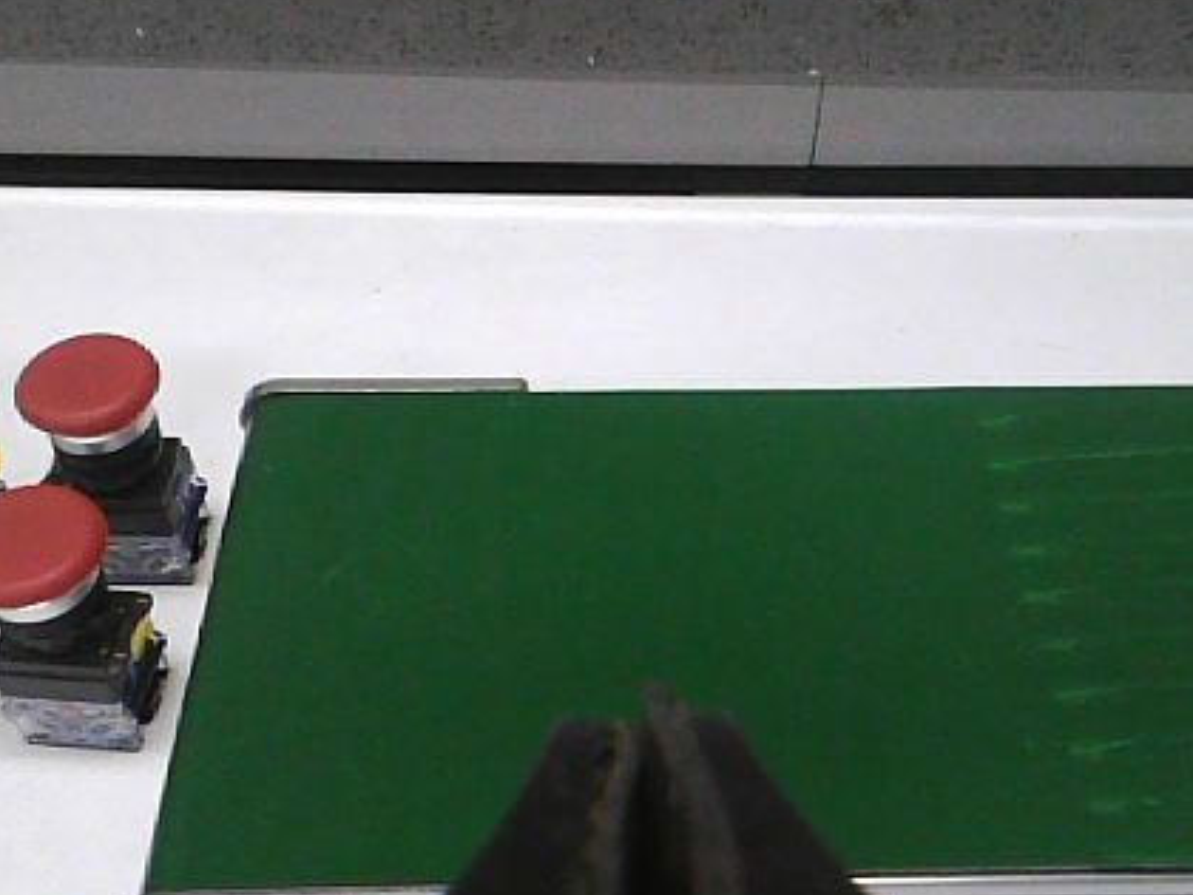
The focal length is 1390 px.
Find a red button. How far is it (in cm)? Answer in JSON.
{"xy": [92, 382], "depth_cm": 38.2}
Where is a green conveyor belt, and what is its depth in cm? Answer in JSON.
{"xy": [1018, 629], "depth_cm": 33.9}
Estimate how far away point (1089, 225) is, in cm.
55.9
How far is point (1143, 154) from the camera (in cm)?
56.6
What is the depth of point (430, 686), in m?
0.326
